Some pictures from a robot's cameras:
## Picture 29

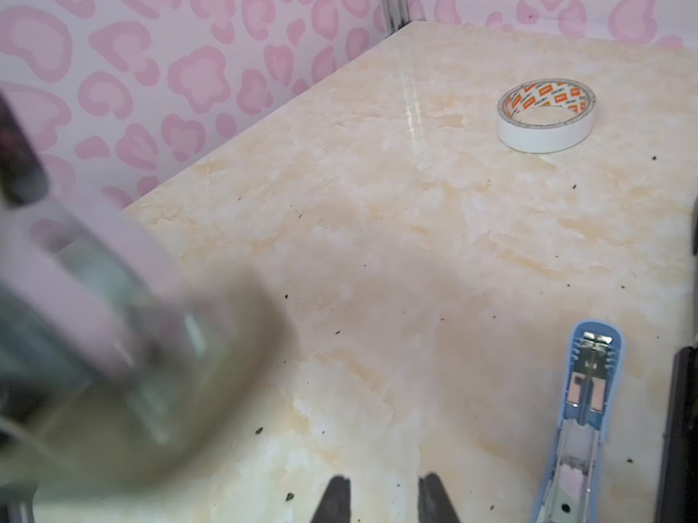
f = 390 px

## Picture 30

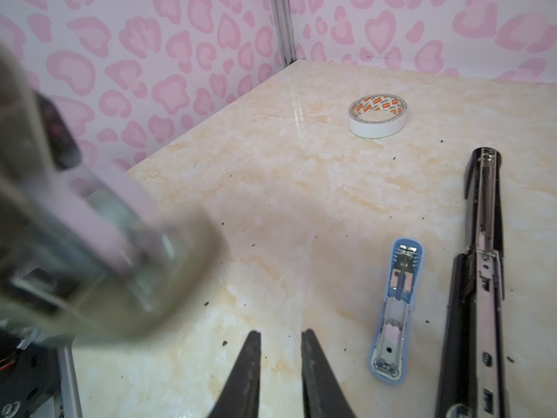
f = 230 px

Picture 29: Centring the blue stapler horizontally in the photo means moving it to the left.
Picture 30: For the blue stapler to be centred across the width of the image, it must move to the left.
